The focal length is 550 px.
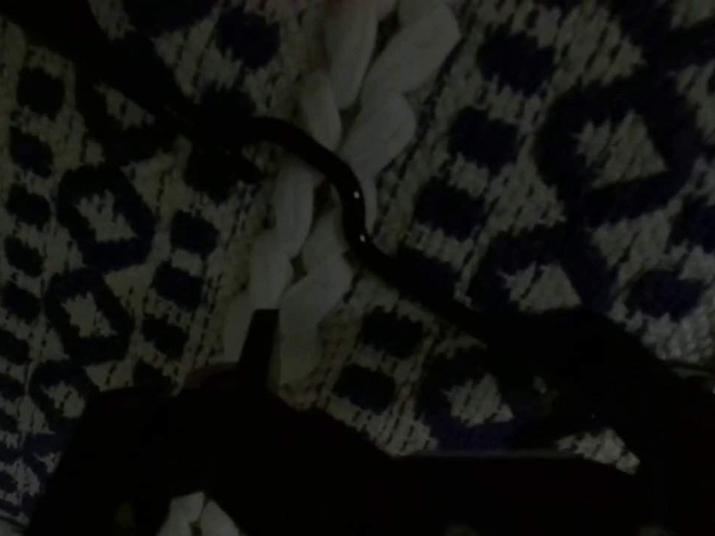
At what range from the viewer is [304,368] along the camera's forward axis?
0.174 meters

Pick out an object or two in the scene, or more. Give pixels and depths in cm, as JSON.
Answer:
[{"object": "patterned woven throw", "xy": [101, 216], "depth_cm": 18.4}]

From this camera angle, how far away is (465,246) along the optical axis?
0.518ft

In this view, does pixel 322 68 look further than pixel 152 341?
No

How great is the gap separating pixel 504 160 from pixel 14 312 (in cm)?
19.2

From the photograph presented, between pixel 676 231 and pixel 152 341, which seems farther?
pixel 152 341

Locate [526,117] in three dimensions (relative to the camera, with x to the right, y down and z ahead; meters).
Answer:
(0.044, -0.040, 0.148)

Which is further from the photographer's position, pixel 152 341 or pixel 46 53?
pixel 152 341

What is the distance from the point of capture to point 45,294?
0.203 metres

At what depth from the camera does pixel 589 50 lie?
14.3cm

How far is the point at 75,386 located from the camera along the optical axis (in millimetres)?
214

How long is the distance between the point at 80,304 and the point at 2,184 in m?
0.051

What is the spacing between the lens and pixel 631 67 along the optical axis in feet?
0.467

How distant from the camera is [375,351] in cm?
17.1

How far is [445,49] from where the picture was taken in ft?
0.476

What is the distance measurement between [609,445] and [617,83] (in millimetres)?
104

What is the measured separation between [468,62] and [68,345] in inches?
6.96

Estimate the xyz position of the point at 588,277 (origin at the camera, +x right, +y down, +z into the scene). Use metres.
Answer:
(0.064, 0.003, 0.157)
